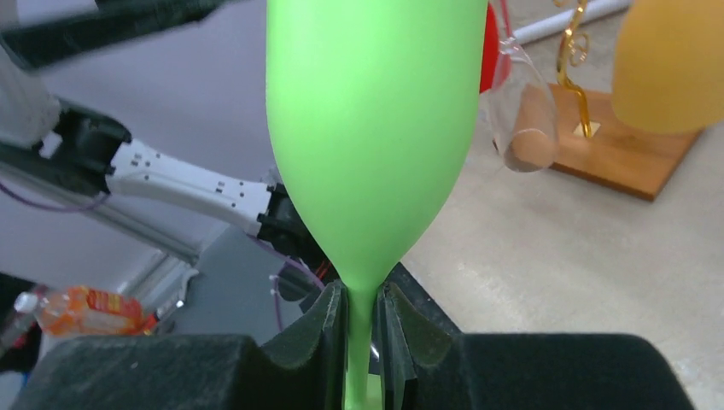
camera-to-surface at (138, 260) distance (centimetres)	88
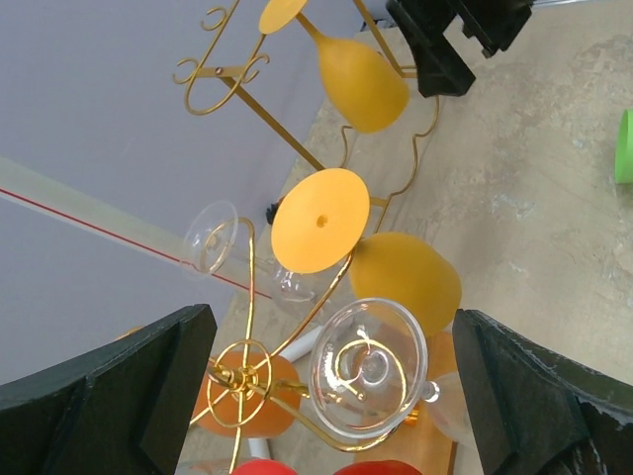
camera-to-surface at (150, 283) distance (centimetres)	69
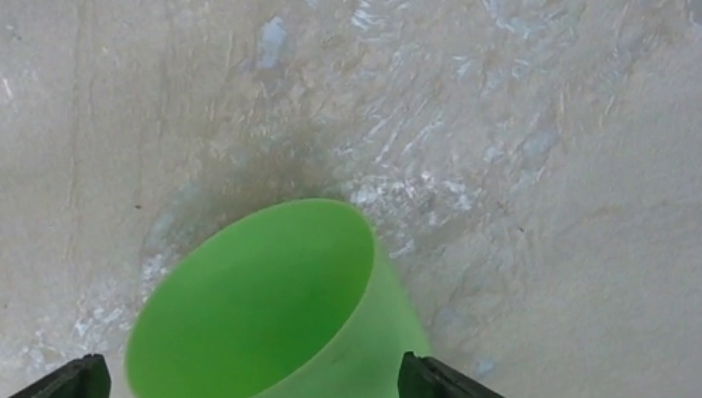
camera-to-surface at (268, 41) distance (centimetres)	20
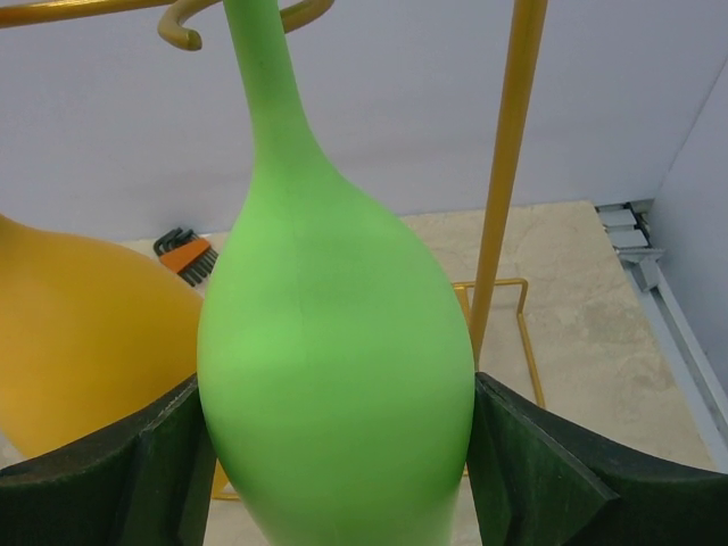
camera-to-surface at (374, 42) distance (centimetres)	38
